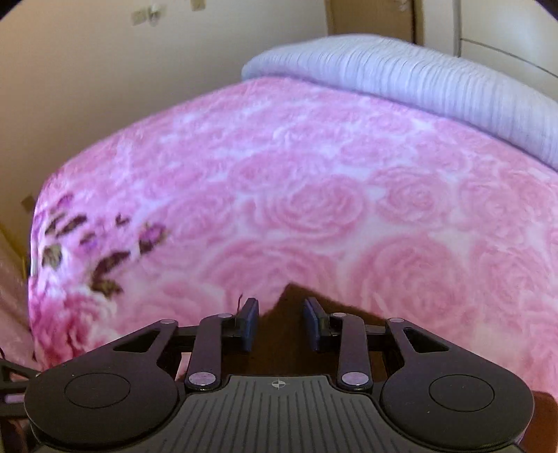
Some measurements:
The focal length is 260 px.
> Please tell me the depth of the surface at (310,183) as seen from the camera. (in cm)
28.0 cm
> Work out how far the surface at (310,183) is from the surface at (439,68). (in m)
0.444 m
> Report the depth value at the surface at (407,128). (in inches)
14.9 in
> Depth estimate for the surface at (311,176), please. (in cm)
29.0 cm
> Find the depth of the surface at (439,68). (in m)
0.384 m
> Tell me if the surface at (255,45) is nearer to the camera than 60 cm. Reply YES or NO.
NO
